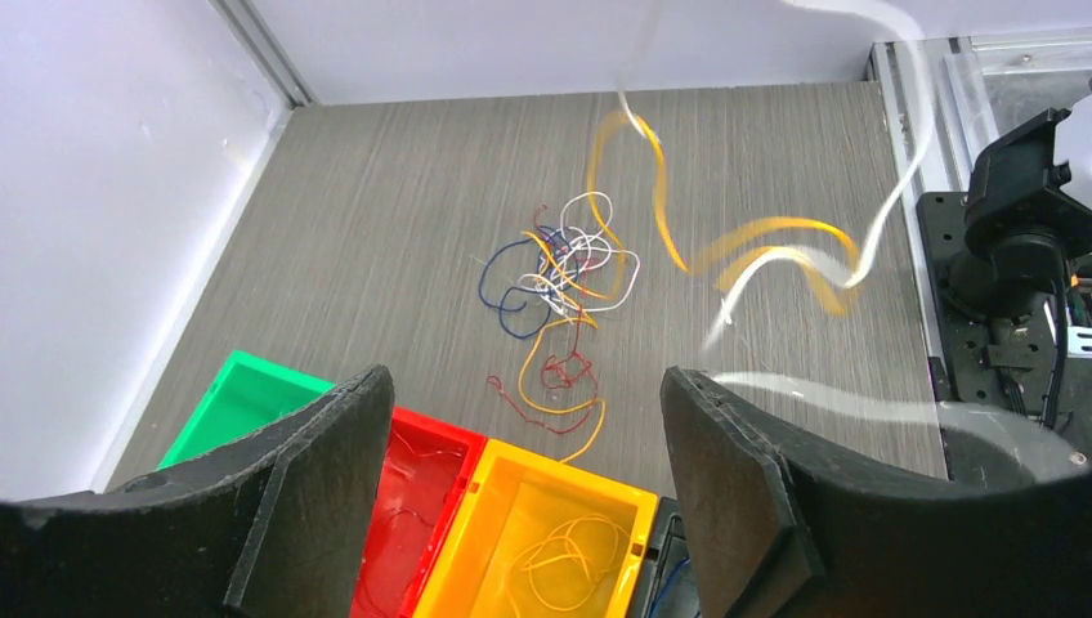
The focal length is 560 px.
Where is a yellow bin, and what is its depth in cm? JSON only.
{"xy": [547, 537], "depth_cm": 41.8}
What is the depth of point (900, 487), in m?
0.07
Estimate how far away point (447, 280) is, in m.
0.56
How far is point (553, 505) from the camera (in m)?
0.43
